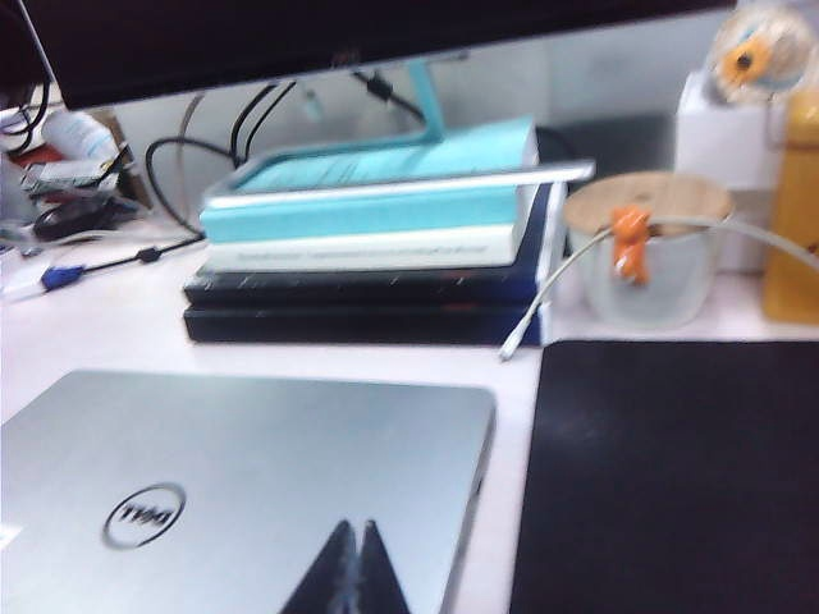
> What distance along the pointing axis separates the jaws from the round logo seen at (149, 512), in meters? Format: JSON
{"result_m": 0.135}
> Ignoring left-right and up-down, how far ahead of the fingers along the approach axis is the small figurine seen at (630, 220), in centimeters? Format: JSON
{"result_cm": 25.3}
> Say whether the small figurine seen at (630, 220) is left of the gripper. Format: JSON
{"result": false}
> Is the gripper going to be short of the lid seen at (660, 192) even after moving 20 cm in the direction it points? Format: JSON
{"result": true}
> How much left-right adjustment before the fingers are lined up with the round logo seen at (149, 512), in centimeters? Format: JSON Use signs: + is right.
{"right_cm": -13.1}
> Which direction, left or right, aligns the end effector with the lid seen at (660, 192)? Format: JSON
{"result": "right"}
